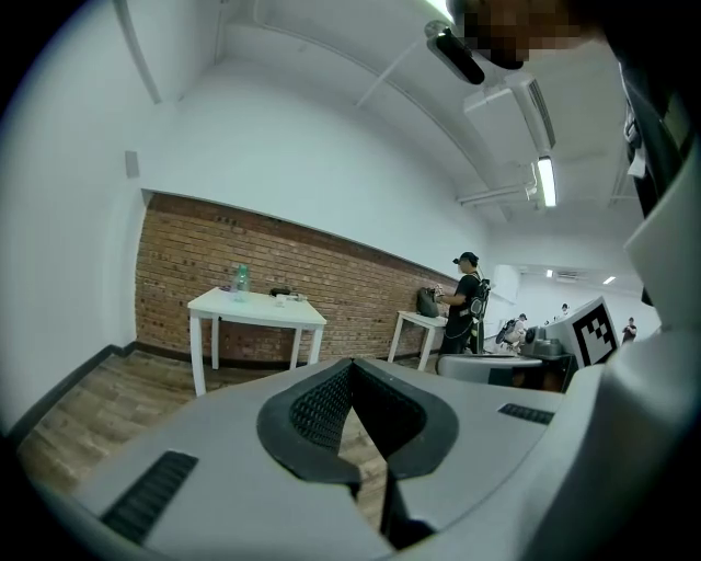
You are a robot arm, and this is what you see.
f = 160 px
The distance between the lens and the white table at <260, 310> is 0.9 meters.
From where the picture was taken, the person at <467, 298> is about 1.5 meters away.
Between the spot at <428, 276> and the spot at <272, 277>, the more distant from the lens is the spot at <428, 276>.
A straight line from the white table at <260, 310> to the person at <467, 298> would be 1.9 meters long.
